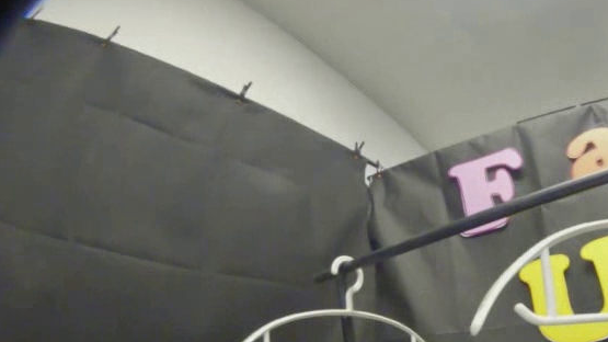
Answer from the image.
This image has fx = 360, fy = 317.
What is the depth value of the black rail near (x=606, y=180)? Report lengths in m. 0.270 metres.
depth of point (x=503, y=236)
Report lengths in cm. 89.7 centimetres.
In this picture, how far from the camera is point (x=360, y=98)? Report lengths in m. 2.508 metres.
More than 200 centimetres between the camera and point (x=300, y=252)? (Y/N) N.
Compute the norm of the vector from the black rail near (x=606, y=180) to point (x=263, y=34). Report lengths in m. 2.073 metres.
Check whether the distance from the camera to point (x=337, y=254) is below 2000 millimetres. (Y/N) Y.
